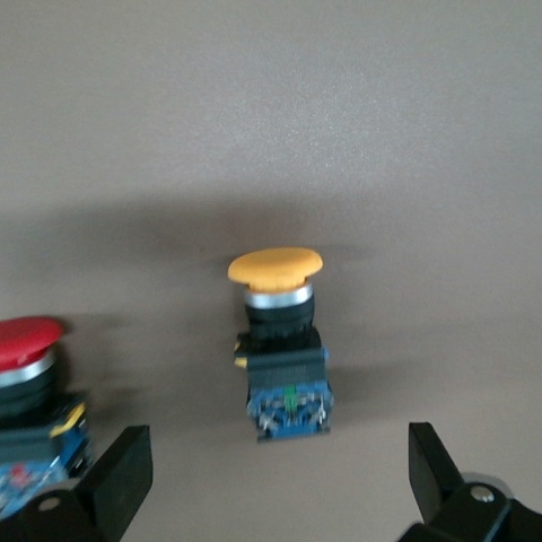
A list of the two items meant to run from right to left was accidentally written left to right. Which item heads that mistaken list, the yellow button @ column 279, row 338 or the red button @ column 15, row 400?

The red button.

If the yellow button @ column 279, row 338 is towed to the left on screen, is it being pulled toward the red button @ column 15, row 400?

Yes.

